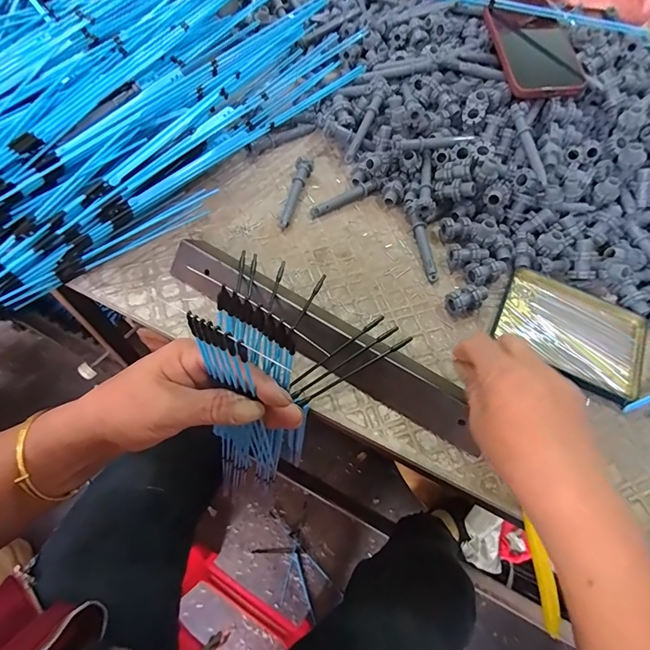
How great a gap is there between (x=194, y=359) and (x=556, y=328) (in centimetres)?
33.2

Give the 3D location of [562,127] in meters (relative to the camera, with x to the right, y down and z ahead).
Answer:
(0.260, -0.216, 0.441)

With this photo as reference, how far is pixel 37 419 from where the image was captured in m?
0.27

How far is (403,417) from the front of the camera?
1.088 ft

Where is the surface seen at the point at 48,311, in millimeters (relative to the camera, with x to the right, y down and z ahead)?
(-835, -40, 1216)

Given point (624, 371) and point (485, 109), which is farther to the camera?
point (485, 109)

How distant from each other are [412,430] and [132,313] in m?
0.27

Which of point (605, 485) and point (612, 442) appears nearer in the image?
point (605, 485)

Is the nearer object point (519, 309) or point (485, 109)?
point (519, 309)

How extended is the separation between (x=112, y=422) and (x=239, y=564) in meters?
0.87

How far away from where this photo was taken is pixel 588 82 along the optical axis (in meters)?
0.44

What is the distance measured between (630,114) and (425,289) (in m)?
0.30

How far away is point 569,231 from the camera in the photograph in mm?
414

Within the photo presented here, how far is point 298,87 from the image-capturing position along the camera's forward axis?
1.694 ft

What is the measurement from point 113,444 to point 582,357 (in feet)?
1.28

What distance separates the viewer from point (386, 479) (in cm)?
105.5

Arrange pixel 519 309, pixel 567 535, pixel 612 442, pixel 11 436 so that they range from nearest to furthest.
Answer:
pixel 567 535, pixel 11 436, pixel 612 442, pixel 519 309

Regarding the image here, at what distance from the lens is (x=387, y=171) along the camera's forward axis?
443 mm

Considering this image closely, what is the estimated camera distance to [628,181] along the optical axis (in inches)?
16.91

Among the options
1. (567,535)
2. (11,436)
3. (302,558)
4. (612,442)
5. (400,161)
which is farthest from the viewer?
(302,558)

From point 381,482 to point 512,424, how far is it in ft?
2.92

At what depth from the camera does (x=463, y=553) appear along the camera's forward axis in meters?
0.86

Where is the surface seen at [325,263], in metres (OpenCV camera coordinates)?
(0.000, -0.062, 0.404)
